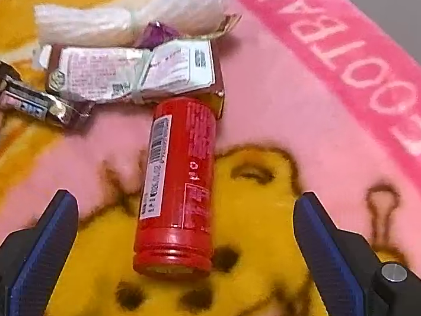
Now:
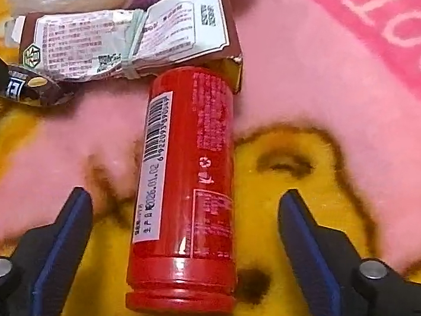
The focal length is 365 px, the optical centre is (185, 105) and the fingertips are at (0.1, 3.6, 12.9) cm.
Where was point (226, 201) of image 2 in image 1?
[207, 193]
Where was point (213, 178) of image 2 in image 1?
[199, 176]
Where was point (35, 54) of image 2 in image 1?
[60, 78]
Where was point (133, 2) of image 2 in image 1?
[142, 43]
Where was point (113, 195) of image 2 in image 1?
[122, 190]
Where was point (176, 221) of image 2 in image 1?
[172, 204]
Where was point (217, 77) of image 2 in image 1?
[205, 106]
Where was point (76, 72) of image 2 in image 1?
[94, 95]
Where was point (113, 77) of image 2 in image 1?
[124, 102]
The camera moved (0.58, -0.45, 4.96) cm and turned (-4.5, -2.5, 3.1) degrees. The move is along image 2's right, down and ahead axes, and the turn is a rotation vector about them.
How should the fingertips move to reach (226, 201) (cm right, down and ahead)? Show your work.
Same point in image 1: (207, 193)
Lens distortion: small
With the camera's turn undone = (207, 193) rotated by (4.5, 2.5, -3.1) degrees = (226, 162)
Disparity in y = 162 − 201 = -39 px
Pixels from centre = 162 − 105 = 57 px
Depth = (focal length × move down − pixels from centre × move ahead) ÷ disparity = (365 × (-0.45) − 57 × 4.96) ÷ (-39) = (-164.25 − 282.72) ÷ (-39) = -446.97 ÷ (-39) = 11.5 cm
Right of the camera = (x − centre x) × depth ÷ focal length = (226 − 185) × 11.5 ÷ 365 = 1.3 cm
Down from the camera = (y − centre y) × depth ÷ focal length = (201 − 105) × 11.5 ÷ 365 = 3.0 cm
From the fingertips = (right, down, depth) − fingertips = (1.3, 3.0, 11.5) − (0.1, 3.6, 12.9) = (1.2, -0.6, -1.4) cm
Would closing now pinch that exact spot? yes
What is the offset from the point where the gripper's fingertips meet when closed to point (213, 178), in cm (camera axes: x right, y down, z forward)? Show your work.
Same point in image 1: (199, 176)
Lens distortion: small
With the camera's turn undone = (199, 176) rotated by (4.5, 2.5, -3.1) degrees = (218, 146)
Disparity in y = 146 − 178 = -32 px
Pixels from centre = 146 − 105 = 41 px
Depth = (focal length × move down − pixels from centre × move ahead) ÷ disparity = (365 × (-0.45) − 41 × 4.96) ÷ (-32) = (-164.25 − 203.36) ÷ (-32) = -367.61 ÷ (-32) = 11.5 cm
Right of the camera = (x − centre x) × depth ÷ focal length = (213 − 185) × 11.5 ÷ 365 = 0.9 cm
Down from the camera = (y − centre y) × depth ÷ focal length = (178 − 105) × 11.5 ÷ 365 = 2.3 cm
From the fingertips = (right, down, depth) − fingertips = (0.9, 2.3, 11.5) − (0.1, 3.6, 12.9) = (0.8, -1.3, -1.4) cm
Would closing now pinch that exact spot? maybe
